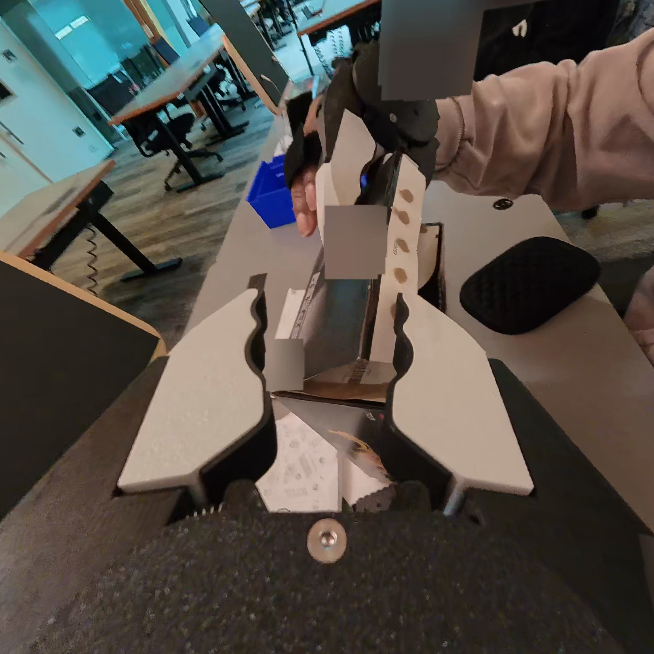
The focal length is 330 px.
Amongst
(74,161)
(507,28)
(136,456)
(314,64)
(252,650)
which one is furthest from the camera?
(74,161)

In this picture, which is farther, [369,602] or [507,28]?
[507,28]

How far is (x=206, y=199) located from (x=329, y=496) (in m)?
3.17

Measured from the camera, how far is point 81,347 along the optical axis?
38.3 cm

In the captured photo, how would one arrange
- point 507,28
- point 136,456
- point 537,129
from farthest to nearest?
point 537,129 → point 507,28 → point 136,456

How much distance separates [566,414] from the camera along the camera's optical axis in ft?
1.23

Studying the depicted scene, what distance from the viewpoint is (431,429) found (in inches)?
2.81

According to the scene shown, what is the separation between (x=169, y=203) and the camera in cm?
327.0

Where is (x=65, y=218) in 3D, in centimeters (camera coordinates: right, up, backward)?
(-128.9, 54.3, -161.6)

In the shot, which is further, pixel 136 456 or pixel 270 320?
pixel 270 320

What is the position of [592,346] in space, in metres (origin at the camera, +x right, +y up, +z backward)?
(0.337, -0.024, -0.407)

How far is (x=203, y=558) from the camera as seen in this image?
48mm

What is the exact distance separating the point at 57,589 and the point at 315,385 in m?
0.15

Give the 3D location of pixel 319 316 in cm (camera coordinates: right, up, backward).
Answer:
(-0.4, 0.7, -19.2)

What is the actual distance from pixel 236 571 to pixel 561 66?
0.48 metres

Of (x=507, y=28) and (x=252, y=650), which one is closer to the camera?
(x=252, y=650)

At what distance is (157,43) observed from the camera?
3.71 m

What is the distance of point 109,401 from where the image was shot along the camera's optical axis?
0.39 metres

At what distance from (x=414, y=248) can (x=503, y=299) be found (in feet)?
1.22

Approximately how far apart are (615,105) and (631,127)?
2.7 centimetres

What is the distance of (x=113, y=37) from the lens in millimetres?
4784

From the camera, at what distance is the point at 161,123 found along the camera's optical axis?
9.444ft

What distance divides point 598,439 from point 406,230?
1.171ft
